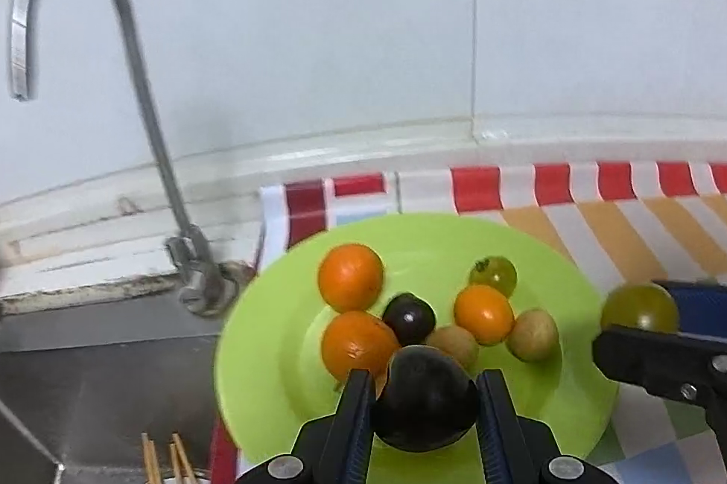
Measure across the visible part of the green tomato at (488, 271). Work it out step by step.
True size ≈ 2.8 cm
Endpoints: (473, 266), (517, 281)
Apparent size = √((517 - 473)² + (281 - 266)²) = 46 px
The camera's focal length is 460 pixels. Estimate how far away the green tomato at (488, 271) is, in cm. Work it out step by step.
Distance = focal length × true size / apparent size = 460 × 2.8 / 46 = 28.0 cm
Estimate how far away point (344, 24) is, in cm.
29.8
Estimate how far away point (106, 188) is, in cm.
33.0
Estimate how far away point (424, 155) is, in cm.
36.3
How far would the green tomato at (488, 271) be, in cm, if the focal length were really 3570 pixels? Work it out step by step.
Distance = focal length × true size / apparent size = 3570 × 2.8 / 46 = 217.3 cm
